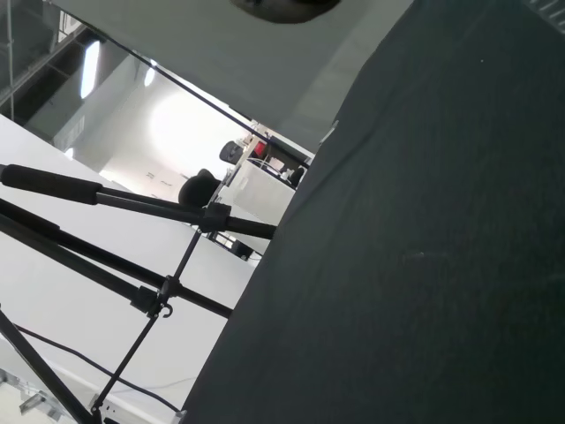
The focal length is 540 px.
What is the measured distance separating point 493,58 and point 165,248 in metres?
1.909

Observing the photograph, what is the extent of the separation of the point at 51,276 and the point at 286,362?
5.815ft

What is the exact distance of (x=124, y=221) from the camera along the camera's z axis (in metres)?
2.103

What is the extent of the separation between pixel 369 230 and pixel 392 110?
17.2cm

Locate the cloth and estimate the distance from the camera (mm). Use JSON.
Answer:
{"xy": [424, 248], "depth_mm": 244}

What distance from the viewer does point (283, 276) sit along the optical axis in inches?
18.62

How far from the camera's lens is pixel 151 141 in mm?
6384

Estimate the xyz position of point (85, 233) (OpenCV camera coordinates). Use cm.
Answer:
(-74.7, 7.8, 203.0)

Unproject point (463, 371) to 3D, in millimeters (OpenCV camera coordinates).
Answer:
(55, 49, 166)

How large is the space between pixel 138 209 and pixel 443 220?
531 millimetres

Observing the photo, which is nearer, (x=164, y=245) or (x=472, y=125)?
(x=472, y=125)

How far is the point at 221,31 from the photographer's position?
1696 mm

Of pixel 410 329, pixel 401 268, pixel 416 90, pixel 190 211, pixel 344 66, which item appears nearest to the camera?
pixel 410 329

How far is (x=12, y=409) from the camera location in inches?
98.17

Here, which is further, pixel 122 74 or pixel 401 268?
pixel 122 74

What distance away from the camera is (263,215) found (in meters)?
2.222

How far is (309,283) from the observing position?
0.382m

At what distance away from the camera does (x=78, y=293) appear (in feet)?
6.239
